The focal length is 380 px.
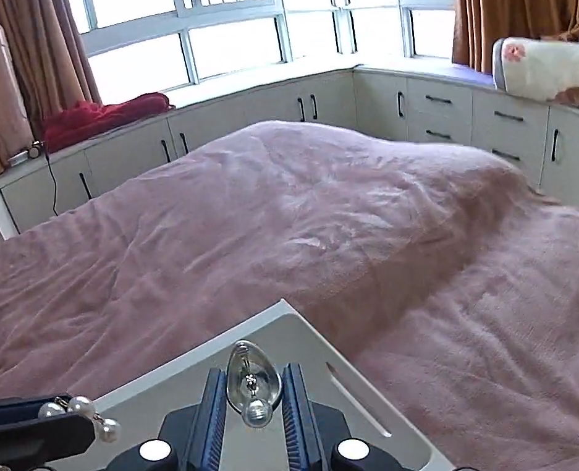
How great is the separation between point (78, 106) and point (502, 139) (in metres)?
1.786

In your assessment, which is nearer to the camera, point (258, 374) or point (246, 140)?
point (258, 374)

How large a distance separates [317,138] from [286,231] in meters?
0.416

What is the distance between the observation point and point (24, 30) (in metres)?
1.186

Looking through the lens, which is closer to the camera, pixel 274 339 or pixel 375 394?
pixel 375 394

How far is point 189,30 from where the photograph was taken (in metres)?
1.921

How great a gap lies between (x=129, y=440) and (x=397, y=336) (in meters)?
0.275

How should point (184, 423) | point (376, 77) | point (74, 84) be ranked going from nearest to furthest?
point (184, 423) → point (74, 84) → point (376, 77)

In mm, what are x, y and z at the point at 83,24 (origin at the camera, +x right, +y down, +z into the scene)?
(-1029, -1150, 1554)

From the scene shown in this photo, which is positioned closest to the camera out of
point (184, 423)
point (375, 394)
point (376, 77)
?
point (184, 423)

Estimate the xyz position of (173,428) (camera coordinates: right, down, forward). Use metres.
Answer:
(-0.029, 0.048, 0.084)

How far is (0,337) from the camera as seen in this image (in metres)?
0.476

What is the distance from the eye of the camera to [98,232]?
0.720 meters

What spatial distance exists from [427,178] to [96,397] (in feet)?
1.820

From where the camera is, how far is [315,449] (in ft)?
0.247

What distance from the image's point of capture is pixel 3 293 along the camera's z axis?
58.6 centimetres

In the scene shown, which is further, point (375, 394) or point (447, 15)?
point (447, 15)

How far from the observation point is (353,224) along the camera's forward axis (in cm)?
49.7

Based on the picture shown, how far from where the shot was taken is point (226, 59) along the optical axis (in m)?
2.158

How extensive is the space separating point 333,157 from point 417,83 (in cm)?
114.9

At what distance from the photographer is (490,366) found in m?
0.323

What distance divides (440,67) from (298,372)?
81.65 inches

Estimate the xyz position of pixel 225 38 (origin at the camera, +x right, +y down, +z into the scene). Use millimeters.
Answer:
(-362, -1230, 2098)
